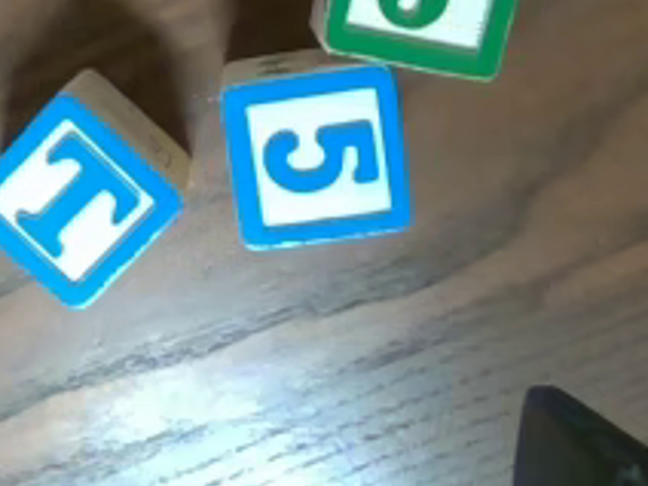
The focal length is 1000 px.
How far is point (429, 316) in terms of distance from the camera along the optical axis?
8.63 inches

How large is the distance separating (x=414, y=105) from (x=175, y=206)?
5.8 cm

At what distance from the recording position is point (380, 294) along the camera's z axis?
217 mm

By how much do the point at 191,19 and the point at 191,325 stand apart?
0.066 metres

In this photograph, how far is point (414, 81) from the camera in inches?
8.02

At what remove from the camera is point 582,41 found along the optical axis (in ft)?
0.670

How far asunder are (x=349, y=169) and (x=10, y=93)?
0.074 m

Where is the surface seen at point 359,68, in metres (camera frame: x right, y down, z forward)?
(0.006, -0.030, 0.170)

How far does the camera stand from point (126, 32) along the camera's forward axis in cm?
19.5

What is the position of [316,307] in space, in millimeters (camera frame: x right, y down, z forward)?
(-2, 13, 217)

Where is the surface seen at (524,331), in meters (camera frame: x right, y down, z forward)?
(0.041, 0.018, 0.222)

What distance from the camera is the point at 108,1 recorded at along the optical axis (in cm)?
19.3

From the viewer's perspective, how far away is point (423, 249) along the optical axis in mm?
215

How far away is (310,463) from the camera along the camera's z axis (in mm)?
228

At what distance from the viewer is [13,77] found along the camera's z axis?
196 mm

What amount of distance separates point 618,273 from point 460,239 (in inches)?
1.31

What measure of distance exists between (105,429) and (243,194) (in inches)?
3.03

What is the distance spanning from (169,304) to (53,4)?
6.8 cm
